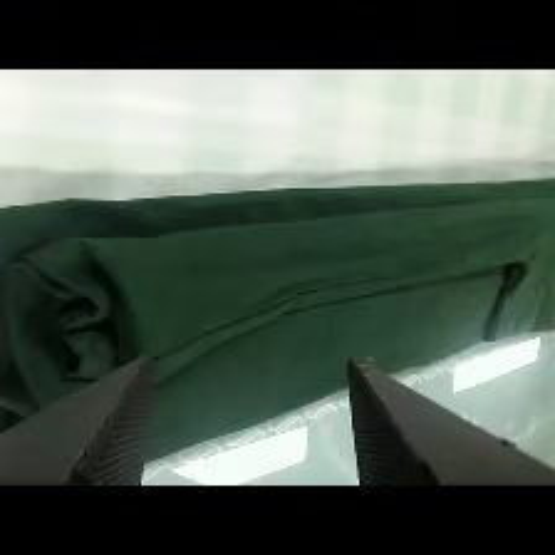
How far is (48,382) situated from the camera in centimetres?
27.0

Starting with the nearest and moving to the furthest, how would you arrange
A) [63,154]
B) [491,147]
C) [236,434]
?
[63,154]
[236,434]
[491,147]

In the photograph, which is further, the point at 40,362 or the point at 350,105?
the point at 350,105

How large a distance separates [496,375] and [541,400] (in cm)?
12.3

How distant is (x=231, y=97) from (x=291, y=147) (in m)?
0.051

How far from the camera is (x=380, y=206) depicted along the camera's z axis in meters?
0.405

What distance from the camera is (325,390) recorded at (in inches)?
16.00

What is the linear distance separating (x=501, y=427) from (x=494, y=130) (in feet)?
1.001

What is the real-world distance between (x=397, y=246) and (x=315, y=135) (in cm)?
10.6

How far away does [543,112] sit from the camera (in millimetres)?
537

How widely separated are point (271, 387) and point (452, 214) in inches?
7.97

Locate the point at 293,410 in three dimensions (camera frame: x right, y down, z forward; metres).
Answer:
(0.023, 0.081, 0.394)

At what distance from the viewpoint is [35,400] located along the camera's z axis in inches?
10.52

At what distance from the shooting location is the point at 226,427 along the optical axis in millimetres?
354

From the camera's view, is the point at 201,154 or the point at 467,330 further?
the point at 467,330

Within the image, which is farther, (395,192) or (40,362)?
(395,192)

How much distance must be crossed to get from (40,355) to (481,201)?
36.4 centimetres

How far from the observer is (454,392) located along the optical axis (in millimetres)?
535

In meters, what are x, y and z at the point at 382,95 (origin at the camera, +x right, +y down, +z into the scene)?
(0.082, -0.126, 0.391)

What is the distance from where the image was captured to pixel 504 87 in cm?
48.7

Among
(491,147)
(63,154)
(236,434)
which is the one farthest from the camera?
(491,147)

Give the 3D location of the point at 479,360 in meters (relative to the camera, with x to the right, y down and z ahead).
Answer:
(0.205, 0.068, 0.553)

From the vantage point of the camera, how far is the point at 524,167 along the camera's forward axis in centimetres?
53.4
